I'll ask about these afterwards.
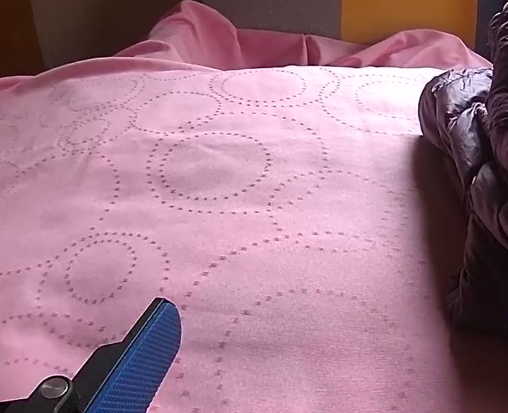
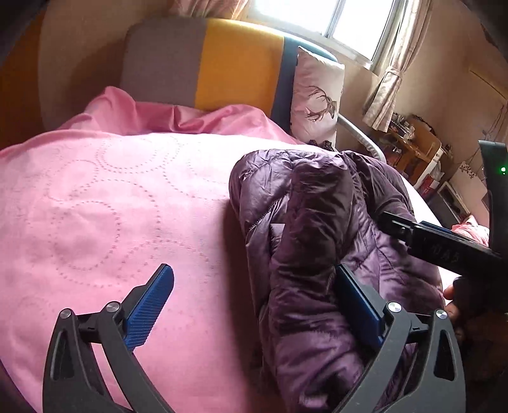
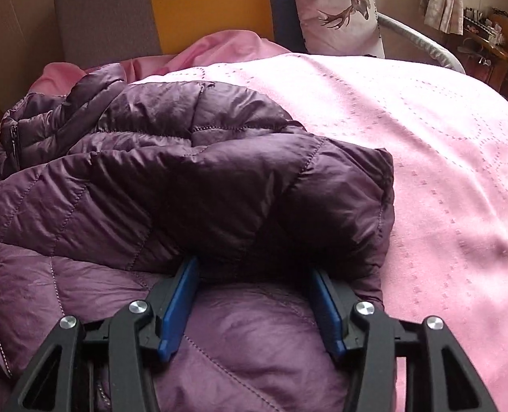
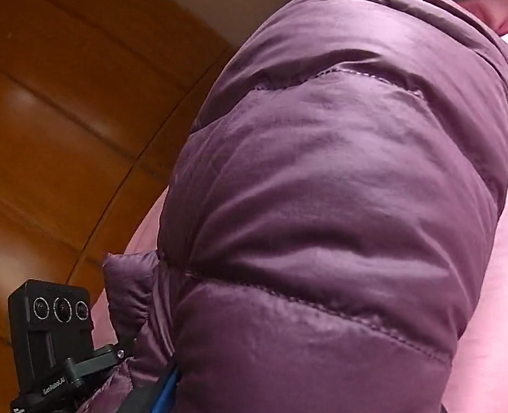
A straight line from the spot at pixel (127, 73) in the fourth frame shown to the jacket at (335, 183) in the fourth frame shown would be 147.8 cm long.
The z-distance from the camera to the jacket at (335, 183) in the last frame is 7.5 cm.
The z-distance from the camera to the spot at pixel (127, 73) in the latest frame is 131.2 cm.
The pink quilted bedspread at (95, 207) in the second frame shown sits 18.4 cm from the camera.
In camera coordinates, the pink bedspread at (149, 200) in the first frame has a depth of 32.1 cm.
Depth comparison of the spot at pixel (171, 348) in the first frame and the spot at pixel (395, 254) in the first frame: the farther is the spot at pixel (395, 254) in the first frame.
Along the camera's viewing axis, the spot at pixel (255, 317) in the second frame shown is 15.9 cm out.
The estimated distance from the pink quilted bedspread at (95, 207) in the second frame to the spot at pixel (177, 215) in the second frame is 11.6 cm.
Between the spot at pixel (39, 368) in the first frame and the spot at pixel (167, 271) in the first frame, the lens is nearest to the spot at pixel (39, 368) in the first frame.
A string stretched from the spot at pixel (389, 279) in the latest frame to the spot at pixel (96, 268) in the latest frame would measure 136.8 cm.
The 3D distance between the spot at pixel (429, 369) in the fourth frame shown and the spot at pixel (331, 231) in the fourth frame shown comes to 4.3 cm.
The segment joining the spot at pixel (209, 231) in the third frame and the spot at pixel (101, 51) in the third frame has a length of 91.3 cm.
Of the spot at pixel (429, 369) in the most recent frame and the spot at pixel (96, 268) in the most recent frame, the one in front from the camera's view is the spot at pixel (429, 369) in the most recent frame.
